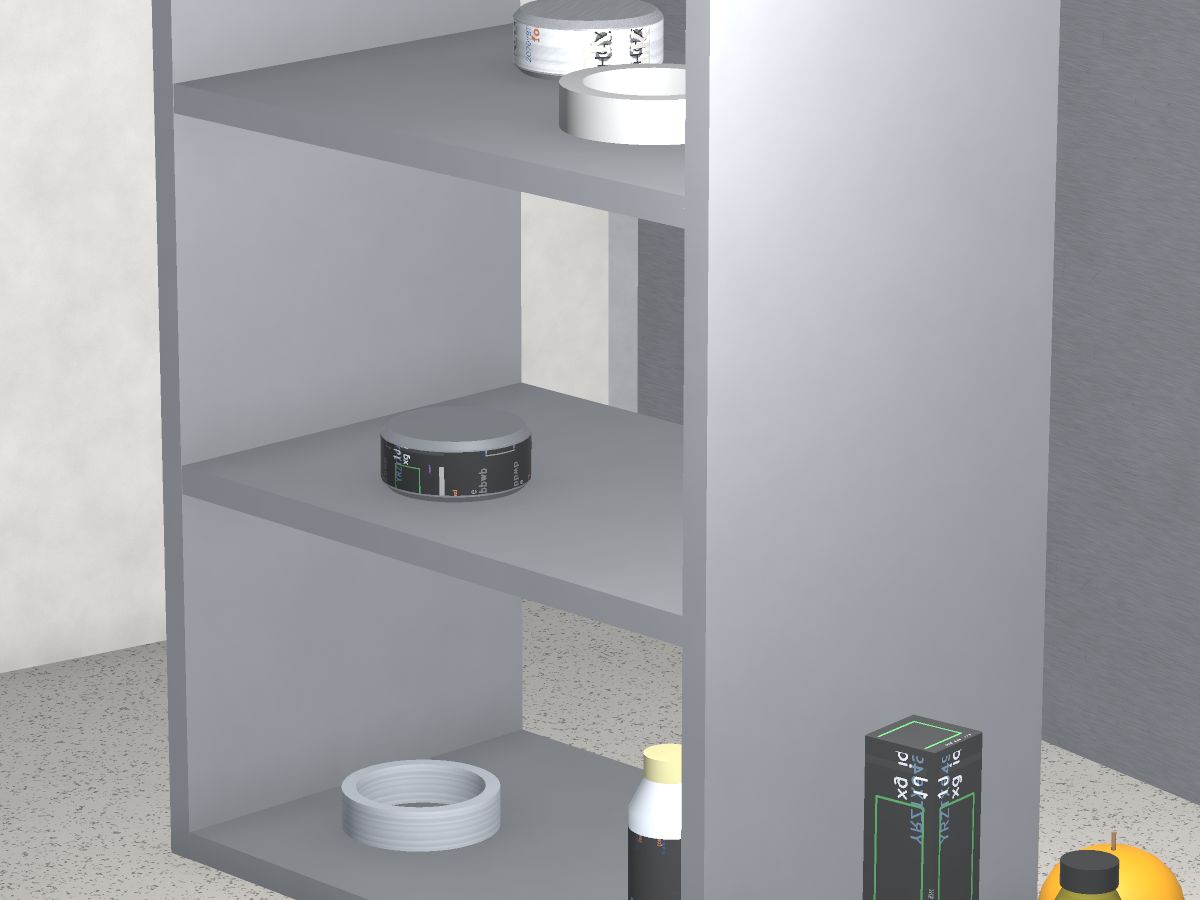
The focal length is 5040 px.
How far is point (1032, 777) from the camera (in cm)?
280.6
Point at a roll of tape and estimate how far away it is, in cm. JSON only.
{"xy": [625, 103], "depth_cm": 265.7}
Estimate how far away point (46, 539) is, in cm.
327.6
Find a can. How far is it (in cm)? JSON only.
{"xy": [584, 35], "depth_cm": 281.1}
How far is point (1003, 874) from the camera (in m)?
2.804
